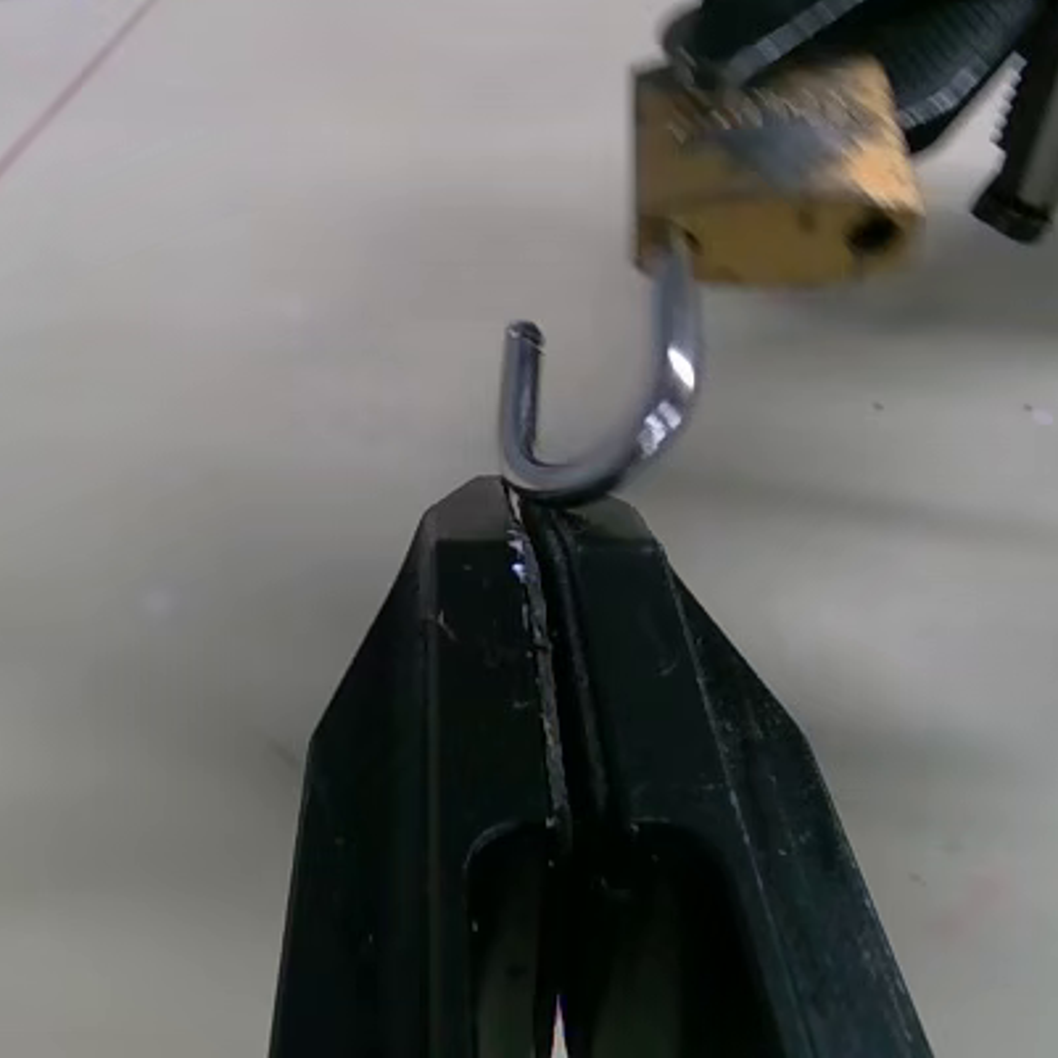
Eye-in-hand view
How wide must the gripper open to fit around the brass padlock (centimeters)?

About 2.4 centimetres.

